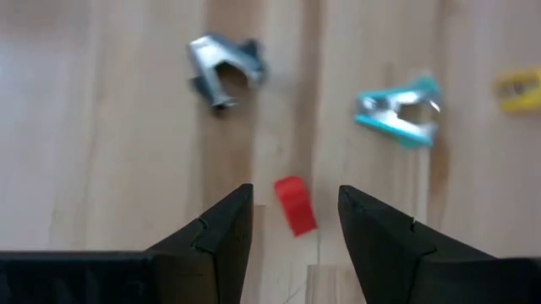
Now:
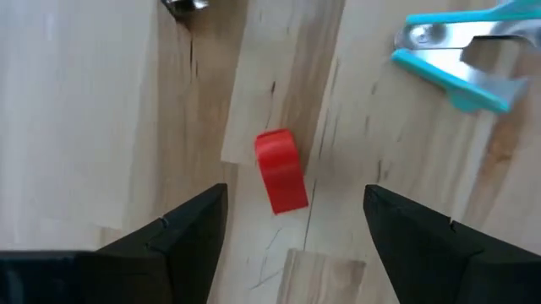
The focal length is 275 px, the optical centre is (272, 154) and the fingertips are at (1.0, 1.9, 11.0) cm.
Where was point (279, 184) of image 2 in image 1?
[295, 213]
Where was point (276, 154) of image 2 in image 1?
[292, 192]
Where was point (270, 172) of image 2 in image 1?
[288, 204]
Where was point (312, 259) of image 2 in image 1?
[326, 272]
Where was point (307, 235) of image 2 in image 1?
[319, 252]
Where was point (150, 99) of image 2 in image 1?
[196, 167]
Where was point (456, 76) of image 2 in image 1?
[396, 127]
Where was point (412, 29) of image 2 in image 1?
[362, 102]
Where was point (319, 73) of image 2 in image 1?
[309, 137]
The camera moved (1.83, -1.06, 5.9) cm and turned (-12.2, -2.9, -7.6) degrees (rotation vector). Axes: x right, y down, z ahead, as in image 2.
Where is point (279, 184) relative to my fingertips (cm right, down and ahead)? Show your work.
Match in image 1: (295, 213)
Lens distortion: small
Corrected for the turn = (295, 213) rotated by (12.2, 2.9, 7.6) degrees = (304, 157)
Parallax in y = 157 - 184 = -27 px
Pixels from centre = 157 - 154 = 3 px
Depth = (focal length * move down - pixels from centre * move ahead) / parallax = (275 * (-1.06) - 3 * 5.9) / (-27) = (-291.5 - 17.7) / (-27) = -309.2 / (-27) = 11.5 cm
Right of the camera = (x - centre x) * depth / focal length = (279 - 272) * 11.5 / 275 = 0.3 cm
Down from the camera = (y - centre y) * depth / focal length = (184 - 154) * 11.5 / 275 = 1.3 cm
Offset = (right, down, depth) - fingertips = (0.3, 1.3, 11.5) - (1.0, 1.9, 11.0) = (-0.7, -0.6, 0.5) cm
Would closing now pinch that exact spot? maybe
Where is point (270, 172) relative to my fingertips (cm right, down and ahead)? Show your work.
Match in image 1: (288, 204)
Lens distortion: small
Corrected for the turn = (288, 204) rotated by (12.2, 2.9, 7.6) degrees = (299, 148)
Parallax in x = 299 - 270 = 29 px
Pixels from centre = 299 - 272 = 27 px
Depth = (focal length * move right - pixels from centre * move ahead) / parallax = (275 * 1.83 - 27 * 5.9) / 29 = (503.25 - 159.3) / 29 = 343.95 / 29 = 11.9 cm
Right of the camera = (x - centre x) * depth / focal length = (270 - 272) * 11.9 / 275 = -0.1 cm
Down from the camera = (y - centre y) * depth / focal length = (172 - 154) * 11.9 / 275 = 0.8 cm
Offset = (right, down, depth) - fingertips = (-0.1, 0.8, 11.9) - (1.0, 1.9, 11.0) = (-1.1, -1.1, 0.9) cm
Would closing now pinch that exact spot? maybe
